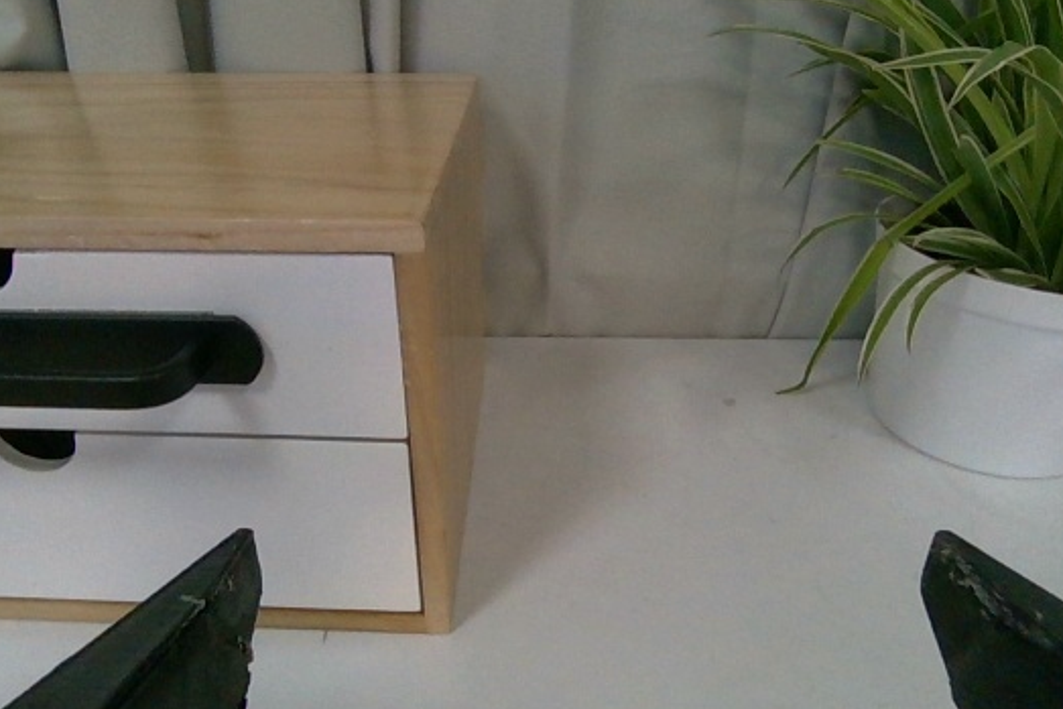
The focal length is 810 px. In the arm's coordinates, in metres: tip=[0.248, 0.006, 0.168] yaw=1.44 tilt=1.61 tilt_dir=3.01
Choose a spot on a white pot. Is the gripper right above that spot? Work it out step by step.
White pot: pixel (1017, 368)
Going straight down, the gripper lands: below the picture
Gap right in the picture ≈ 0.275 m
Gap up in the picture ≈ 0.322 m
Picture right, in the arm's axes = (cos(yaw), sin(yaw)) = (cos(1.44), sin(1.44)) = (0.130, 0.991)
Picture up, in the arm's axes = (-sin(yaw), cos(yaw)) = (-0.991, 0.130)
Move = gap right * picture right + gap up * picture up = 0.275 * (0.130, 0.991) + 0.322 * (-0.991, 0.130) = (-0.283, 0.314) m
Goal = tip + move = (0.248, 0.006) + (-0.283, 0.314) = (-0.035, 0.320) m
Length of the move = sqrt((-0.283)^2 + 0.314^2) = 0.423 m
Lined up (within 0.02 m)? 0.423 >= 0.02, so no
